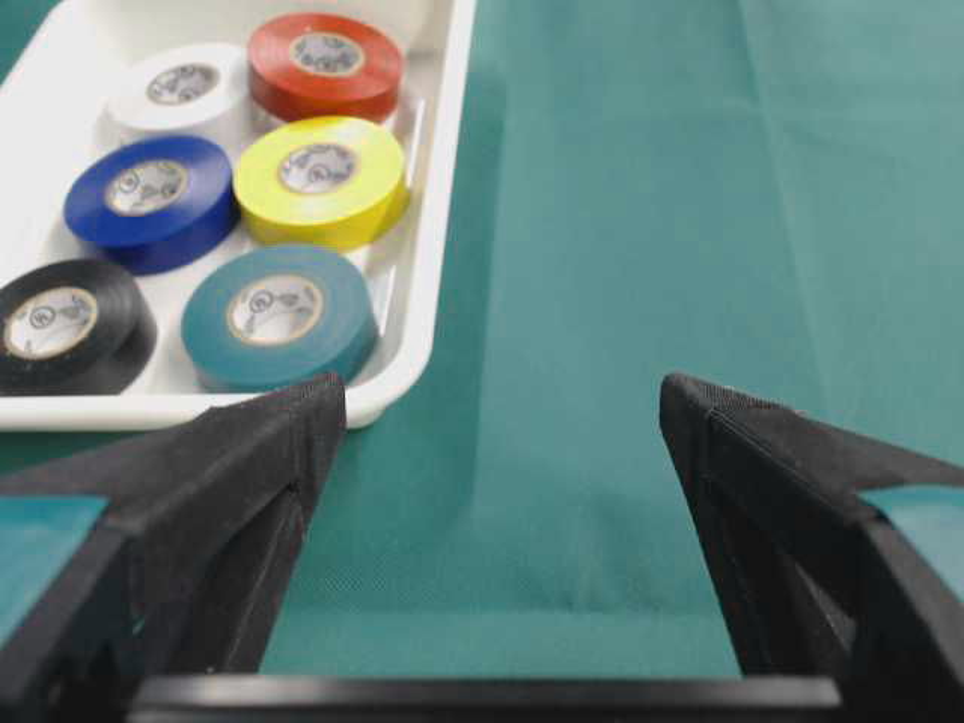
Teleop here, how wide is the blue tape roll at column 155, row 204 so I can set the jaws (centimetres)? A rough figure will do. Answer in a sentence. A gripper closing on the blue tape roll at column 155, row 204 needs an opening of about 7 centimeters.
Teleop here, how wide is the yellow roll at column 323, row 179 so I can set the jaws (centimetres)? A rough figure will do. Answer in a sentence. A gripper closing on the yellow roll at column 323, row 179 needs an opening of about 7 centimeters.
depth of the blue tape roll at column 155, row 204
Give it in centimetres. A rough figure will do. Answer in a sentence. From the viewpoint of this photo, the blue tape roll at column 155, row 204 is 42 centimeters away.
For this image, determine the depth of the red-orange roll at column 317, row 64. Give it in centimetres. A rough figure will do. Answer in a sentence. From the look of it, the red-orange roll at column 317, row 64 is 46 centimeters from the camera.
